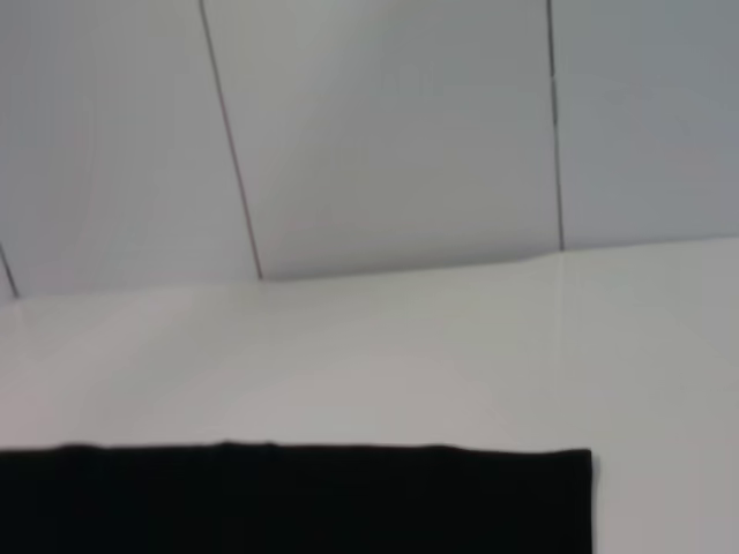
1. What's the as-the-crow-flies distance from pixel (x=27, y=170) to pixel (x=514, y=537), in millimeters? No need to be exact. Digits only.
812
2. Which is nearer to the camera, would you say: pixel (x=333, y=402) or pixel (x=158, y=94)?
pixel (x=333, y=402)
3. Camera distance of pixel (x=226, y=350), in millimeters? No need to be exact. Digits only.
701
